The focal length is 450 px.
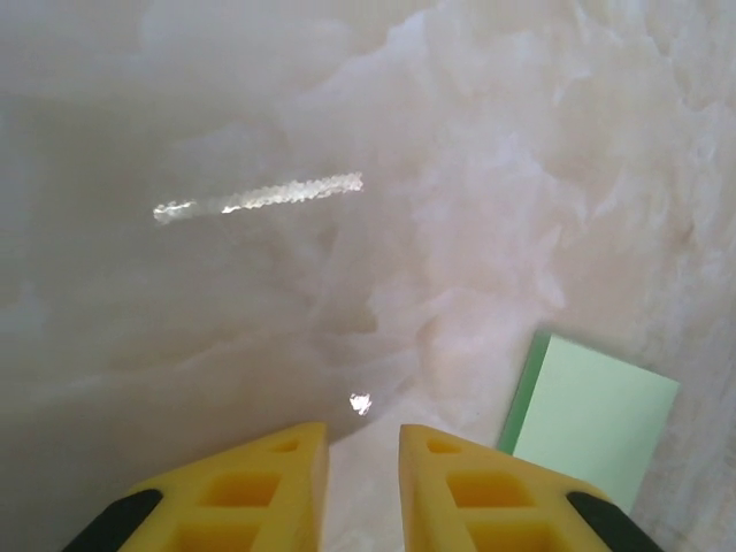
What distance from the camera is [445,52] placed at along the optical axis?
0.094 meters

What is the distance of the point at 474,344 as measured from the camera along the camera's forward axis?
0.116 meters

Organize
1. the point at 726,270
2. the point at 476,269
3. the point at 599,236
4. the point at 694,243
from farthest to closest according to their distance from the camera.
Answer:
the point at 726,270 > the point at 694,243 > the point at 599,236 > the point at 476,269

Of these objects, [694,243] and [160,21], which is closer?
[160,21]

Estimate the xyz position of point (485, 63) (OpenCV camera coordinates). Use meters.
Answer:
(0.028, -0.049, 0.101)

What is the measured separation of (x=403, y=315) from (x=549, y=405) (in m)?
0.069

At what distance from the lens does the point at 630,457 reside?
0.177 m

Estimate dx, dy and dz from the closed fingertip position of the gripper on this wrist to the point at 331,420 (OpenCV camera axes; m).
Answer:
(-0.007, -0.005, 0.002)

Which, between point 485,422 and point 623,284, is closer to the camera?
point 485,422

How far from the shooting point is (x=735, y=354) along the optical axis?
0.767 feet

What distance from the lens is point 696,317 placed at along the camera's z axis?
0.196 meters

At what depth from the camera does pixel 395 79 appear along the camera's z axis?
89mm

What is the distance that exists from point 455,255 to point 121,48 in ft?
0.250

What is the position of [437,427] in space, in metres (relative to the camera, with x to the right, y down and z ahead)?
(0.019, 0.037, 0.114)

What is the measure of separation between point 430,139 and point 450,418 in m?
0.069

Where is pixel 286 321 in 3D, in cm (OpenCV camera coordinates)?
(-1.4, 0.8, 8.5)

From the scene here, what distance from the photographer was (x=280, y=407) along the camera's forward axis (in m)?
0.088

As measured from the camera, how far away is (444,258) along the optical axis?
0.344ft

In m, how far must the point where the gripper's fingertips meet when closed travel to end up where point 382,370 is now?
0.016

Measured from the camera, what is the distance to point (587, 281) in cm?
14.1

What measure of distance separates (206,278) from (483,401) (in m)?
0.083

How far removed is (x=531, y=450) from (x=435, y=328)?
6.2 centimetres

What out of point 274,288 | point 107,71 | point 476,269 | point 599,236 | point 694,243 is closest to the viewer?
point 107,71

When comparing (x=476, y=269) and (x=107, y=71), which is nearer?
(x=107, y=71)

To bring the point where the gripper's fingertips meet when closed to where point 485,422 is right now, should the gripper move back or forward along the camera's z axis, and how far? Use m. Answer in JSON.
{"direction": "forward", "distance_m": 0.031}

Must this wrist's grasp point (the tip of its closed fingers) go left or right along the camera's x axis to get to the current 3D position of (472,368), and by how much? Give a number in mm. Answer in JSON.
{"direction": "right", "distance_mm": 28}

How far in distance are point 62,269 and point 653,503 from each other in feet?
0.827
